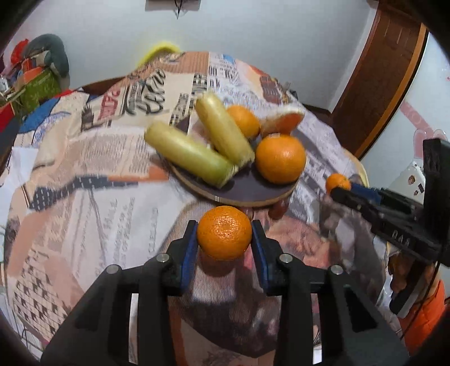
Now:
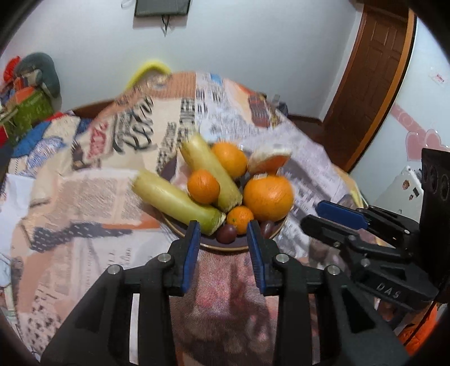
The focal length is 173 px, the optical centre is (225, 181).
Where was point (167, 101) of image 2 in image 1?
[179, 75]
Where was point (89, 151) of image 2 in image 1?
[99, 114]
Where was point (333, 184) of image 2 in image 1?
[342, 162]
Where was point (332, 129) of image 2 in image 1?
[340, 122]
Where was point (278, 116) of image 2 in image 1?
[289, 96]
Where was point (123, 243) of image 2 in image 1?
[127, 194]
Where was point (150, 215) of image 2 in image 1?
[159, 167]
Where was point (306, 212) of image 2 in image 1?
[317, 182]
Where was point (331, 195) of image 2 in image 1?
[340, 171]
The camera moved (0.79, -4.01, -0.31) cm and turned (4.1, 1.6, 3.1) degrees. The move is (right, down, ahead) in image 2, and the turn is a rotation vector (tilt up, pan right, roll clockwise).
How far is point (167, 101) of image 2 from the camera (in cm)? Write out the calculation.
Same point in image 1: (179, 75)
Lens distortion: too large to triangulate
Estimated depth: about 46.1 cm
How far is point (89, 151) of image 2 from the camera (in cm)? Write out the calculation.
Same point in image 1: (99, 114)
Lens distortion: too large to triangulate
Estimated depth: about 25.8 cm
